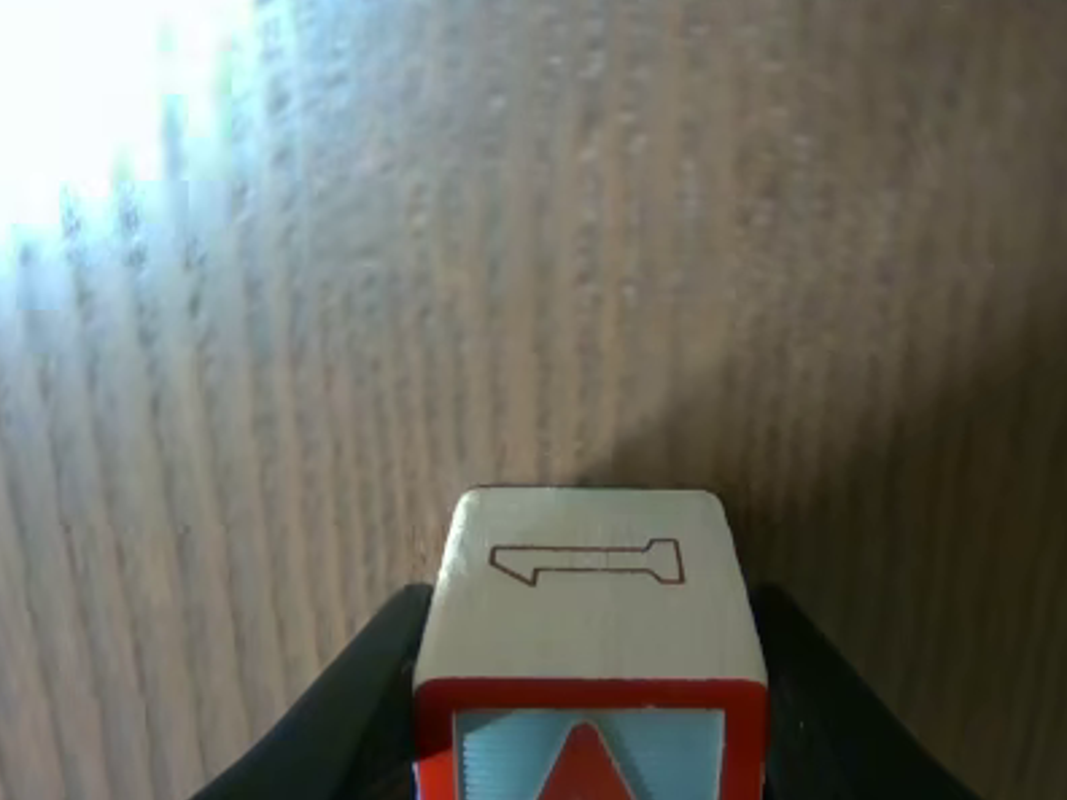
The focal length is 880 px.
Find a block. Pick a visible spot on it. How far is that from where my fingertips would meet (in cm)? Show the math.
Where the fingertips would meet: pixel (574, 632), depth ≈ 9.5 cm
Block: pixel (591, 680), depth ≈ 7.2 cm
Forward = object depth - fingertip depth = 7.2 - 9.5 = -2.3 cm
Right of the fingertips ≈ 0.2 cm
Down from the fingertips ≈ -0.4 cm
Straight-line distance = sqrt(forward^2 + right^2 + down^2) = sqrt((-2.3)^2 + 0.2^2 + (-0.4)^2) = 2.3 cm
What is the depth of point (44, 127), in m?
0.09
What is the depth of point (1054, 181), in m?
0.09
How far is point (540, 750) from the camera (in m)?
0.07
